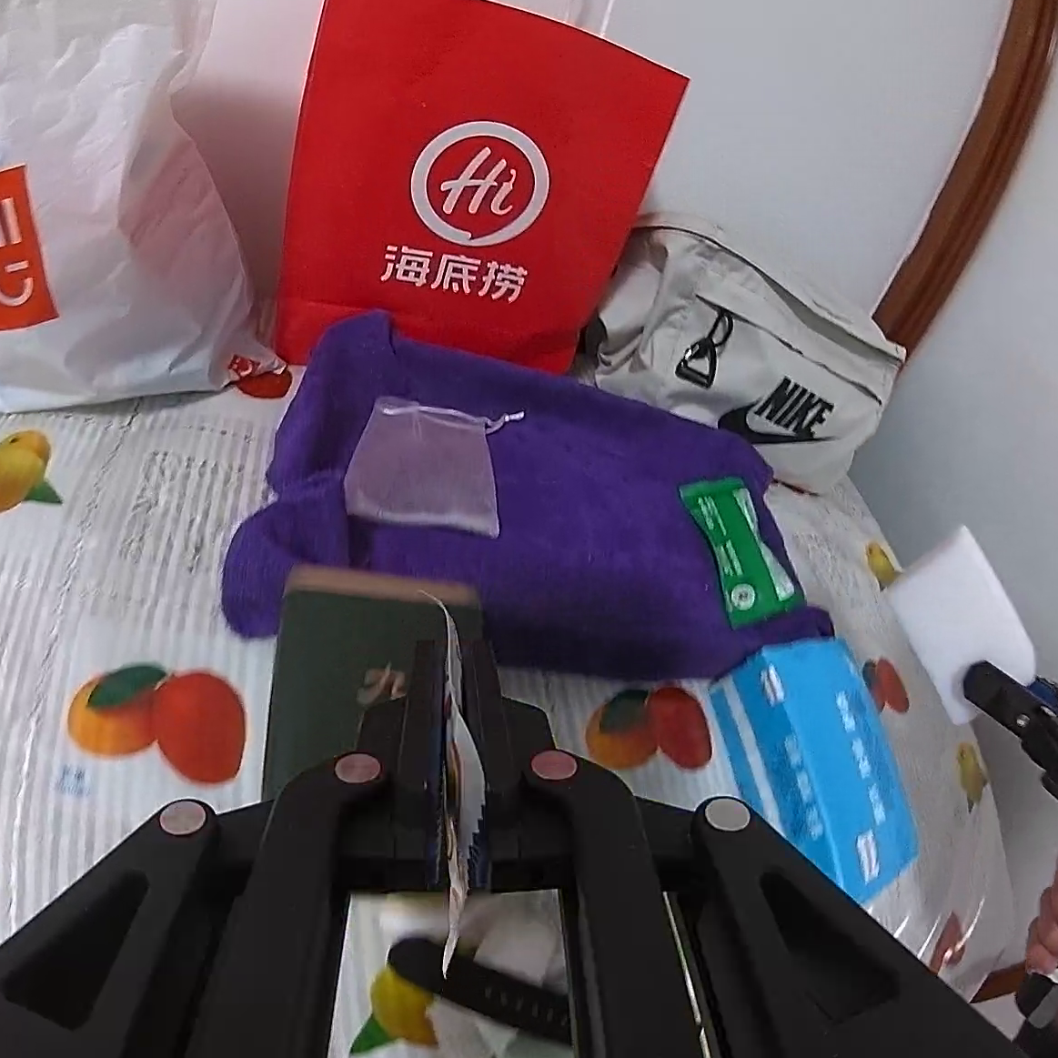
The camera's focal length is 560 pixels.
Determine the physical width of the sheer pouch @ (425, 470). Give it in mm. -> Roughly 87 millimeters.
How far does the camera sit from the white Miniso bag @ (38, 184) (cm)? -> Approximately 16.7 centimeters.
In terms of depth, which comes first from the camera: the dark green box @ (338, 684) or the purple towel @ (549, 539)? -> It's the dark green box.
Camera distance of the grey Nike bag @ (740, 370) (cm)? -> Roughly 39.5 centimeters.
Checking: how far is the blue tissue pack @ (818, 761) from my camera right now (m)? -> Looks like 0.216 meters.
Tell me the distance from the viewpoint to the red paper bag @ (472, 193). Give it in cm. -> The red paper bag @ (472, 193) sits about 30.3 centimeters away.
